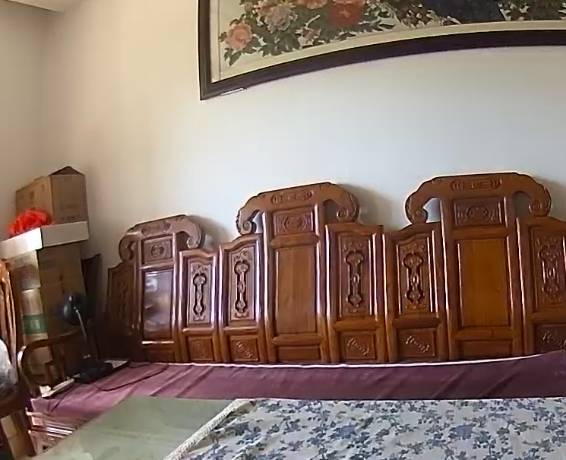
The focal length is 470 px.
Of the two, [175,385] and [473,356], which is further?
[175,385]

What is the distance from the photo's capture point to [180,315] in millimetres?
2058

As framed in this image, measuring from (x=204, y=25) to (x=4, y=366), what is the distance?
1.772 m

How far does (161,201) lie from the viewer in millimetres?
2213

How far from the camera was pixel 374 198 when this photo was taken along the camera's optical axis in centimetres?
177.5

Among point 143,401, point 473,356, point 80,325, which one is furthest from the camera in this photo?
point 80,325

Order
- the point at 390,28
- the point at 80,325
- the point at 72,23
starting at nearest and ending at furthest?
1. the point at 390,28
2. the point at 80,325
3. the point at 72,23

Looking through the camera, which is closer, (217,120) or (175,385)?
(175,385)

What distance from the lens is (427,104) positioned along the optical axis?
1.682 meters

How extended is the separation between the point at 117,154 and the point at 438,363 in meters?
1.858

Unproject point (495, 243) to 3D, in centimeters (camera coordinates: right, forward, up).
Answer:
(73.2, 151.3, -2.9)

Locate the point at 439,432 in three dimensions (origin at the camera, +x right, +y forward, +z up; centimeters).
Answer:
(28.7, 77.8, -37.4)

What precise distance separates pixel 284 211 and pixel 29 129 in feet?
6.011

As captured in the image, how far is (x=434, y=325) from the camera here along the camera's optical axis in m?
1.555

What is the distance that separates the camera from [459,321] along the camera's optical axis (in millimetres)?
1518

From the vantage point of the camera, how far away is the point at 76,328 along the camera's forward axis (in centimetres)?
204.2

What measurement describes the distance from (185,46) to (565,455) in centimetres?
221.9

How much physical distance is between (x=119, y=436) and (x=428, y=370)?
96.1 cm

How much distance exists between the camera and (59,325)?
2.051 metres

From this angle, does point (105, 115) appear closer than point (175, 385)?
No

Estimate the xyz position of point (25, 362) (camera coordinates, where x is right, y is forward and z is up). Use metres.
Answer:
(-1.150, 1.766, -0.484)

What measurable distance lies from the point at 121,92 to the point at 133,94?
0.301 ft

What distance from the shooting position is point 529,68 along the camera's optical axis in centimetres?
151.1
